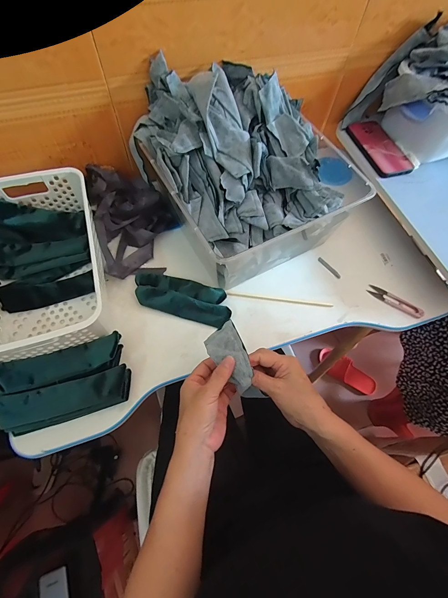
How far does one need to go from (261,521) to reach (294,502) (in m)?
0.059

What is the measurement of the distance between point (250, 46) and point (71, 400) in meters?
0.660

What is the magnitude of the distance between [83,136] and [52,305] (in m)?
0.320

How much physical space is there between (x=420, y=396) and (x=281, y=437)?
599 millimetres

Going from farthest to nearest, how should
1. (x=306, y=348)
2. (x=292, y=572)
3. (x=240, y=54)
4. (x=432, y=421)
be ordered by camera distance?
1. (x=306, y=348)
2. (x=432, y=421)
3. (x=240, y=54)
4. (x=292, y=572)

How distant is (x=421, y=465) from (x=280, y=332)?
43.3cm

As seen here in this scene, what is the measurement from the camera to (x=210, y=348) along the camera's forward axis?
396 millimetres

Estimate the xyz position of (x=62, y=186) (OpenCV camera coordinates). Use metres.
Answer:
(-0.299, -0.209, 0.529)

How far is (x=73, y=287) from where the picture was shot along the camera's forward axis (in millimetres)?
513

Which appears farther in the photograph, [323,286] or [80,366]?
[323,286]

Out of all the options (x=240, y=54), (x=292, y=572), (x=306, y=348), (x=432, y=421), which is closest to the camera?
(x=292, y=572)

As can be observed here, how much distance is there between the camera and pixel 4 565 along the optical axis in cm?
59.7

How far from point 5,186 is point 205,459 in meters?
0.559

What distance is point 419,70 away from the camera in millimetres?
581

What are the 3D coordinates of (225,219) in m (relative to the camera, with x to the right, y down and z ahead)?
(0.002, -0.133, 0.480)

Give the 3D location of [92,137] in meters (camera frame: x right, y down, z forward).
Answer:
(-0.251, -0.306, 0.544)

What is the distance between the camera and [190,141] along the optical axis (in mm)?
468

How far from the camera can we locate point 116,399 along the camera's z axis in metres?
0.417

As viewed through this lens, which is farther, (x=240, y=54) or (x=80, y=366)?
(x=240, y=54)

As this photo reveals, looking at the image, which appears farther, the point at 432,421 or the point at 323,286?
the point at 432,421

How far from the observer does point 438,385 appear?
76.6cm

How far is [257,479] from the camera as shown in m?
0.469

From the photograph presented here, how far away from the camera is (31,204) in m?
0.540
